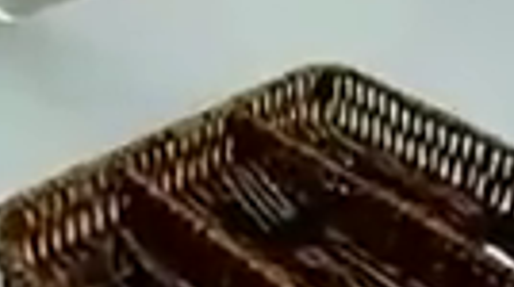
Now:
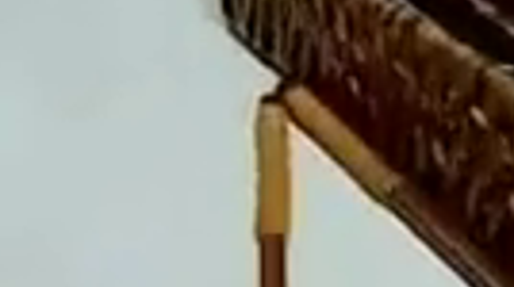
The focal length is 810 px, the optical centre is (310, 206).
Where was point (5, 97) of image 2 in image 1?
out of view
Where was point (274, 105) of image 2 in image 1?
out of view
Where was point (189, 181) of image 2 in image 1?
out of view
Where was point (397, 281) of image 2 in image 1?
out of view
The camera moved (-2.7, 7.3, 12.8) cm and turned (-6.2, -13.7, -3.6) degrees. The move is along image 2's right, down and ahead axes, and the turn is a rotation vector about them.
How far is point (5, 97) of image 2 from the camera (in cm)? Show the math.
Match in image 1: out of view, so can't triangulate
Estimated depth ~ 28.0 cm
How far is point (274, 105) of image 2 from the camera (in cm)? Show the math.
Match in image 1: out of view, so can't triangulate
Estimated depth ~ 26.0 cm
